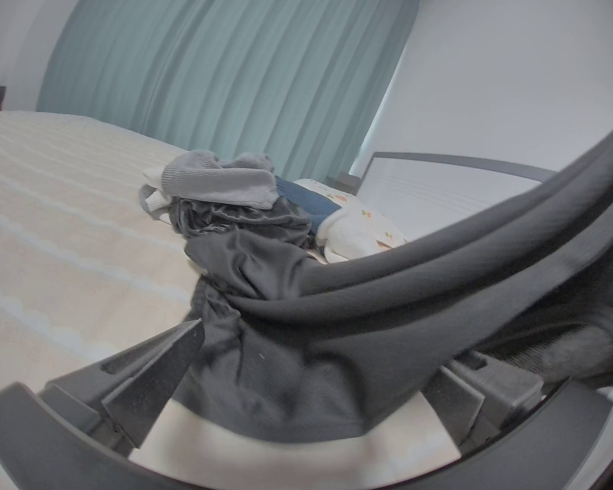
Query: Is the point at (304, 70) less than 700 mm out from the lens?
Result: No
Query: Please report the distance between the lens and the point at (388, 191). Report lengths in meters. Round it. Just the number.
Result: 0.99
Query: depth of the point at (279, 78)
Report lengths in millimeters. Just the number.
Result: 1159
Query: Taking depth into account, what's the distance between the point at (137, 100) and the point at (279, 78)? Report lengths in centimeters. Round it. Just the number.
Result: 114
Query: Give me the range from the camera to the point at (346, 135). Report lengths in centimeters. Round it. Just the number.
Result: 147
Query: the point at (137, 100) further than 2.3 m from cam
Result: No
